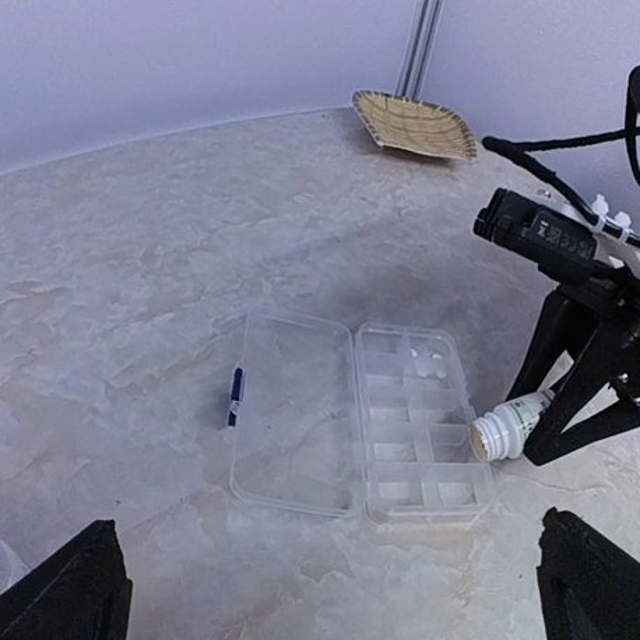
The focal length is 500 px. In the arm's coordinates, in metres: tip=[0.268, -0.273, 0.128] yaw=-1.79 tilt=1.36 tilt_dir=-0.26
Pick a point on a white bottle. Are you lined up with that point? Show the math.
White bottle: pixel (499, 433)
Spot straight below the gripper: below the image
Error right in the image ≈ 0.101 m
Error up in the image ≈ 0.097 m
Image right, in the arm's axes = (cos(yaw), sin(yaw)) = (cos(-1.79), sin(-1.79)) = (-0.217, -0.976)
Image up, in the arm's axes = (-sin(yaw), cos(yaw)) = (0.976, -0.217)
Move = error right * image right + error up * image up = 0.101 * (-0.217, -0.976) + 0.097 * (0.976, -0.217) = (0.073, -0.120) m
New position = tip + move = (0.268, -0.273) + (0.073, -0.120) = (0.341, -0.393) m
Length of the move = sqrt(0.073^2 + (-0.120)^2) = 0.140 m
Lined up (within 0.02 m)? 0.140 >= 0.02, so no
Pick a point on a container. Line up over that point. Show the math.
Container: pixel (350, 422)
Spot straight below the gripper: below the image
Error right in the image ≈ 0.035 m
Error up in the image ≈ 0.131 m
Image right, in the arm's axes = (cos(yaw), sin(yaw)) = (cos(-1.79), sin(-1.79)) = (-0.217, -0.976)
Image up, in the arm's axes = (-sin(yaw), cos(yaw)) = (0.976, -0.217)
Move = error right * image right + error up * image up = 0.035 * (-0.217, -0.976) + 0.131 * (0.976, -0.217) = (0.120, -0.063) m
New position = tip + move = (0.268, -0.273) + (0.120, -0.063) = (0.388, -0.336) m
Length of the move = sqrt(0.120^2 + (-0.063)^2) = 0.136 m
Lined up to begin with (within 0.02 m)? 0.136 >= 0.02, so no
